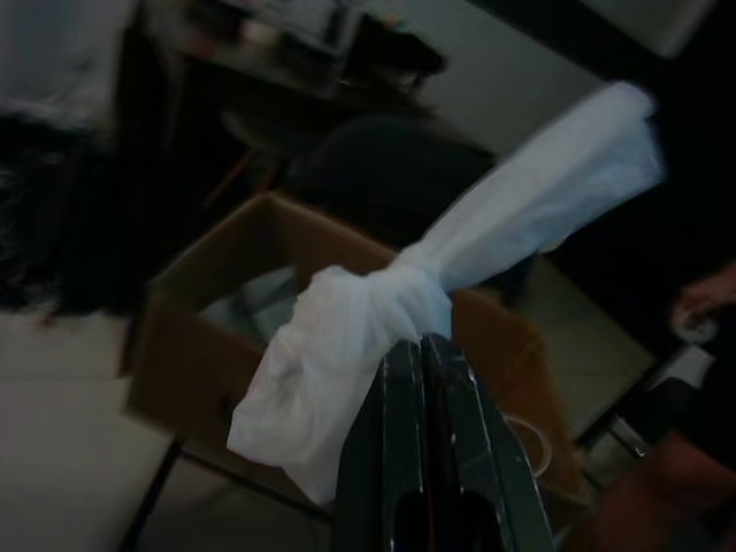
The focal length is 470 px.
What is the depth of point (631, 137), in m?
0.115
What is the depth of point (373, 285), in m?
0.116
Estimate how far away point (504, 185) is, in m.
0.124
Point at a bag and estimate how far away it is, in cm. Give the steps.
Pixel: (380, 322)
Edges: (248, 459), (636, 85)
Apparent span = sqrt((636 - 248)^2 + (459 - 85)^2) = 539 px
Actual span: about 13.9 cm
Distance from the camera = focal length * actual span / apparent span = 470 * 13.9 / 539 = 12.1 cm
